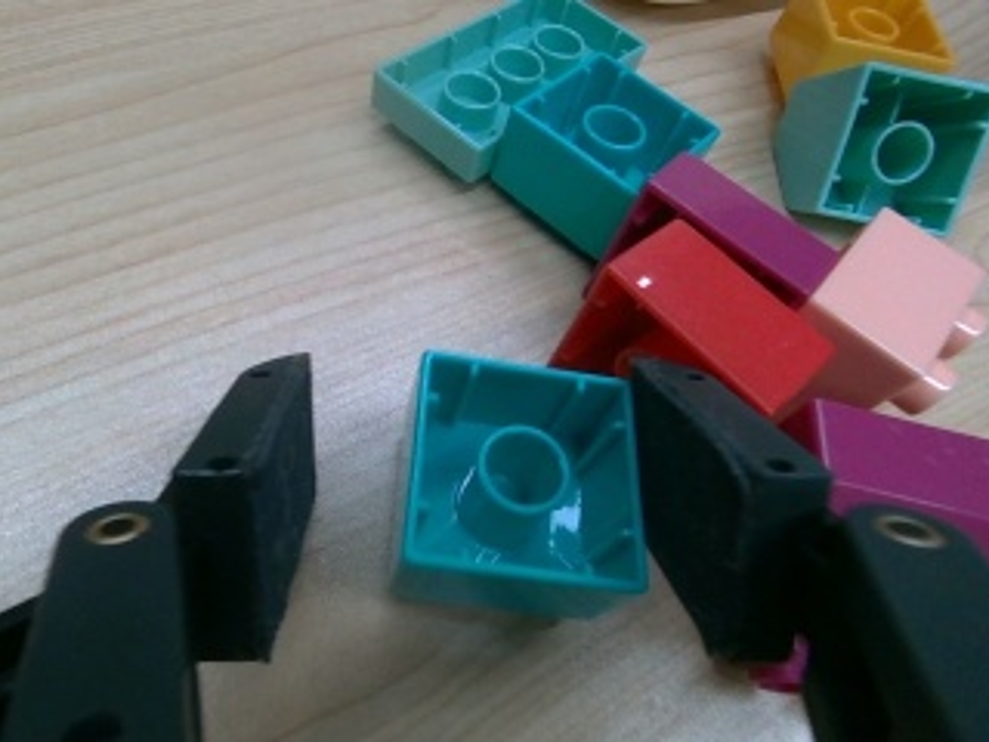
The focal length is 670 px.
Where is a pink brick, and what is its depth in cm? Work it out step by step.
Pixel: (900, 307)
Opposite edges: (824, 285), (943, 357)
Span in pixels = √((943 − 824)² + (357 − 285)²) = 139 px
True span ≈ 2.0 cm
Depth = focal length × true span ÷ span in pixels = 670 × 2.0 ÷ 139 = 9.6 cm
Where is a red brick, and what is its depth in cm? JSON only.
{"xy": [693, 316], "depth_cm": 9.9}
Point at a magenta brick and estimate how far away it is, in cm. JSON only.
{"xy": [934, 477], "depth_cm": 8.9}
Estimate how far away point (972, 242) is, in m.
0.165
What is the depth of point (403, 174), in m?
0.150
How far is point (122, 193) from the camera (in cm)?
13.6
